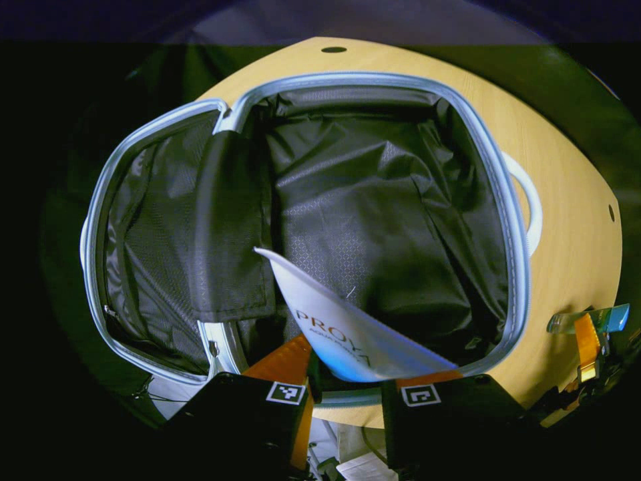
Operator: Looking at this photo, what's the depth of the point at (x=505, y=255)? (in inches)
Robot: 4.7 inches
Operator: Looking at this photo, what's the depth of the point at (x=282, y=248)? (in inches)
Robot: 7.2 inches
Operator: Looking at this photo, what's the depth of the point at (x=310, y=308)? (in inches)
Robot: 3.5 inches
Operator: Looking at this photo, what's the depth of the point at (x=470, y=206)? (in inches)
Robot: 6.0 inches
